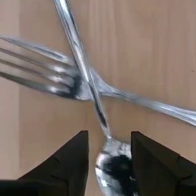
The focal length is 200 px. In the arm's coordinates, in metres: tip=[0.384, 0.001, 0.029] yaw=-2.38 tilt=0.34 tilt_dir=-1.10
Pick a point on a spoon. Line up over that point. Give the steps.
Spoon: pixel (113, 170)
Where the gripper would land: (106, 132)
Gap right in the picture ≈ 0.004 m
Gap up in the picture ≈ -0.026 m
Picture right, in the arm's axes = (cos(yaw), sin(yaw)) = (cos(-2.38), sin(-2.38)) = (-0.724, -0.690)
Picture up, in the arm's axes = (-sin(yaw), cos(yaw)) = (0.690, -0.724)
Move = gap right · picture right + gap up · picture up = 0.004 · (-0.724, -0.690) + (-0.026) · (0.690, -0.724) = (-0.021, 0.016) m
Goal = tip + move = (0.384, 0.001) + (-0.021, 0.016) = (0.363, 0.017) m
Distance to move = √((-0.021)² + 0.016²) = 0.026 m
Lined up already (within 0.02 m)? 0.026 ≥ 0.02, so no
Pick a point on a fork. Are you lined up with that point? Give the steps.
Fork: pixel (154, 106)
Where the gripper would land: (106, 132)
Gap right in the picture ≈ 0.035 m
Gap up in the picture ≈ 0.018 m
Picture right, in the arm's axes = (cos(yaw), sin(yaw)) = (cos(-2.38), sin(-2.38)) = (-0.724, -0.690)
Picture up, in the arm's axes = (-sin(yaw), cos(yaw)) = (0.690, -0.724)
Move = gap right · picture right + gap up · picture up = 0.035 · (-0.724, -0.690) + 0.018 · (0.690, -0.724) = (-0.013, -0.037) m
Goal = tip + move = (0.384, 0.001) + (-0.013, -0.037) = (0.371, -0.036) m
Distance to move = √((-0.013)² + (-0.037)²) = 0.039 m
Lined up (within 0.02 m)? 0.039 ≥ 0.02, so no
